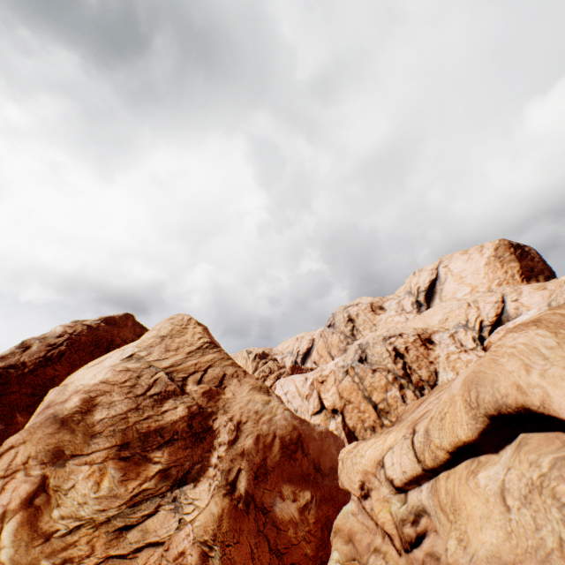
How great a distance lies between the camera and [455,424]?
412 inches

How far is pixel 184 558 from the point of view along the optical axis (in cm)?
1709

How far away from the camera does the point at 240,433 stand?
75.5 ft

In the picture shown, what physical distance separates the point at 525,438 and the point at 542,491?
5.27 ft

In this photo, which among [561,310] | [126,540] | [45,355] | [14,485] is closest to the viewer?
[561,310]

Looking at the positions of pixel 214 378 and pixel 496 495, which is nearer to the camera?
pixel 496 495

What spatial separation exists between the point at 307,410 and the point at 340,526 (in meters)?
37.2

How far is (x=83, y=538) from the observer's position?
17.1m

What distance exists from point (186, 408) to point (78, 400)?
835 centimetres

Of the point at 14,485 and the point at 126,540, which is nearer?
the point at 126,540

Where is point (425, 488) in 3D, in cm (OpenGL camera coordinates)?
(608, -879, -1205)

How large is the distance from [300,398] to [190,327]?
1475 inches

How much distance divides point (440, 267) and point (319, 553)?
75.9 m

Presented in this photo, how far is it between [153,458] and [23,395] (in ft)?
92.2

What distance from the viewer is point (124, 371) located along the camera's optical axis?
84.4 feet

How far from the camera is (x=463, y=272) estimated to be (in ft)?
235

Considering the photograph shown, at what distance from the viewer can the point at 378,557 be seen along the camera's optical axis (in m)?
13.6

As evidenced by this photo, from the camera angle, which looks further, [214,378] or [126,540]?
[214,378]

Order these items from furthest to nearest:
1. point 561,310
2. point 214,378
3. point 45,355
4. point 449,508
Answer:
1. point 45,355
2. point 214,378
3. point 449,508
4. point 561,310

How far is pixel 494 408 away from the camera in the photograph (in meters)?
9.37

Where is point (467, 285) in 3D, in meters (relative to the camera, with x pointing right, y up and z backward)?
(45.38, -0.76, -69.31)

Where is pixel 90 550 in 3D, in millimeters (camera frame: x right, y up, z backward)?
(-11406, -15916, -16781)

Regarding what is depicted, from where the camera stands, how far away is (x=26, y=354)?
39.5 m
